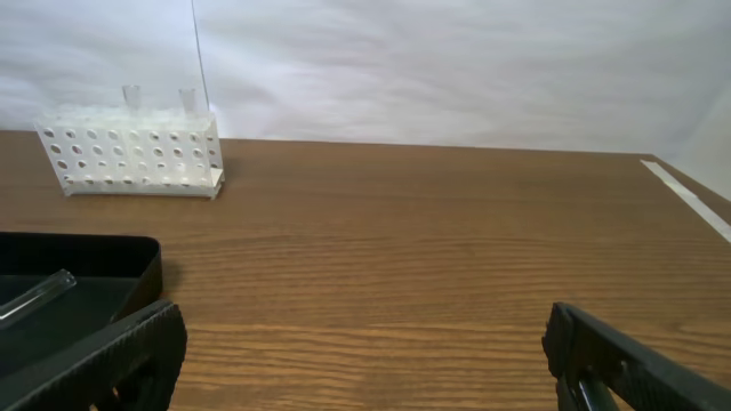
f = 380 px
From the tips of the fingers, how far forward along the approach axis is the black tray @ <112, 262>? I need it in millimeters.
about 188 millimeters
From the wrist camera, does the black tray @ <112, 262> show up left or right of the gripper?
left
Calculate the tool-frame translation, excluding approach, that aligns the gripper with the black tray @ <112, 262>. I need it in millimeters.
left by 225 millimeters, down by 122 millimeters
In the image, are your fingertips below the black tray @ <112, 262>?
yes
